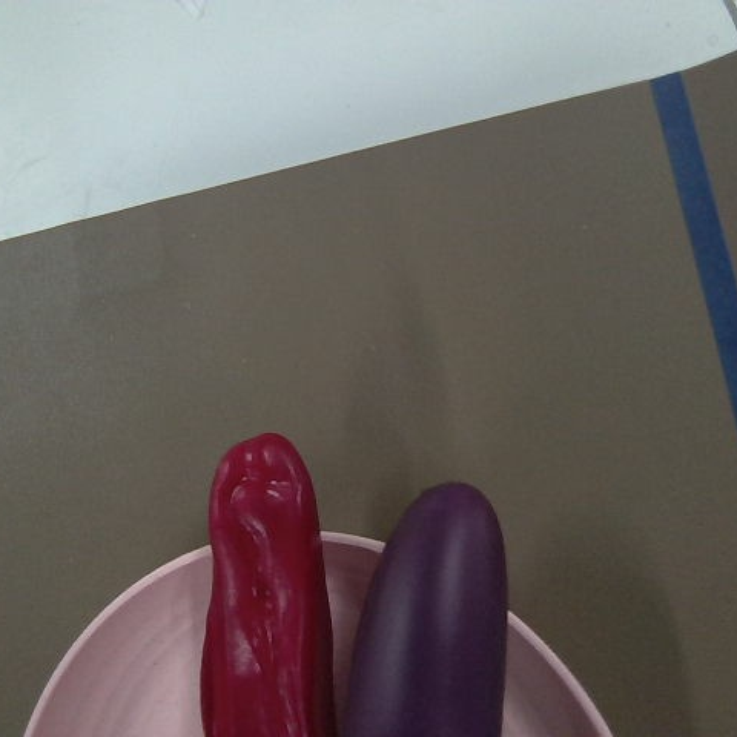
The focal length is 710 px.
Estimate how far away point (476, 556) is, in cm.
18.6
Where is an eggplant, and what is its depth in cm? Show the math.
Location: (430, 645)
Endpoints: (365, 608), (506, 614)
Span in the image = √((506 - 365)² + (614 - 608)²) = 141 px
Actual span ≈ 3.7 cm
Depth = focal length · actual span / span in the image = 710 · 3.7 / 141 = 18.6 cm
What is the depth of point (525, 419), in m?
0.24
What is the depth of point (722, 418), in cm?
22.9
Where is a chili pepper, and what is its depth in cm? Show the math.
Location: (266, 671)
Endpoints: (212, 585), (324, 585)
Span in the image = 324 - 212 = 112 px
Actual span ≈ 3.2 cm
Depth = focal length · actual span / span in the image = 710 · 3.2 / 112 = 20.3 cm
